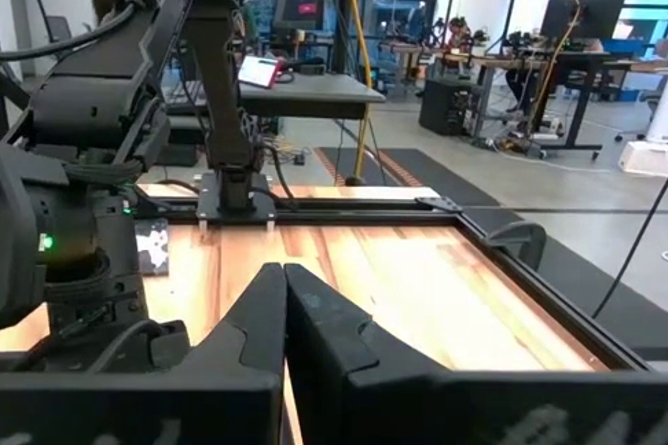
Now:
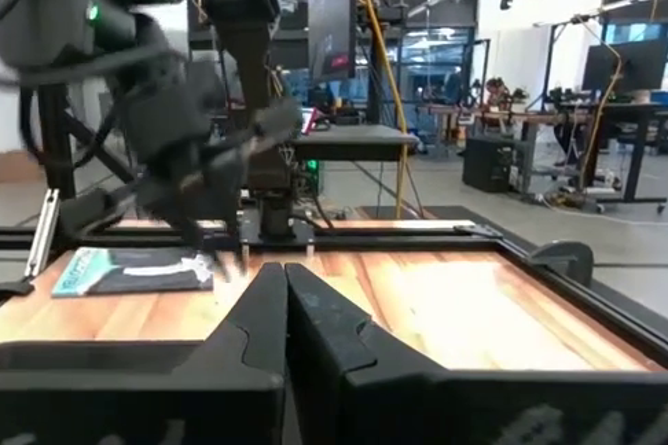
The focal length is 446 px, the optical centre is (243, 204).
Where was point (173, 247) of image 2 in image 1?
[124, 222]
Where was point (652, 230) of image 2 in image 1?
[586, 176]
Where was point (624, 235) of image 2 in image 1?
[561, 181]
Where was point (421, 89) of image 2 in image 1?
[384, 24]
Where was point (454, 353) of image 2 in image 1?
hidden
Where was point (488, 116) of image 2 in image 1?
[449, 57]
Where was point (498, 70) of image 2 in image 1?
[461, 9]
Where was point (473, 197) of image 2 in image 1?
[428, 139]
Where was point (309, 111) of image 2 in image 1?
[274, 63]
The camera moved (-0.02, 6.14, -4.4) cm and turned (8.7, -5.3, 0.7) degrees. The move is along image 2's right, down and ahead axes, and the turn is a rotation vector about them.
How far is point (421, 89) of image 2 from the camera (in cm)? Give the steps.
In image 1: (384, 24)
Lens distortion: small
With the camera's turn undone = (384, 24) rotated by (-8.7, 5.3, -0.7) degrees = (421, 92)
Parallax in y = 92 - 89 = 3 px, too small to triangulate
Depth by eye ≈ 558.4 cm
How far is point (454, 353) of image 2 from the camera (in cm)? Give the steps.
In image 1: hidden, so can't triangulate
Depth by eye ≈ 45.3 cm
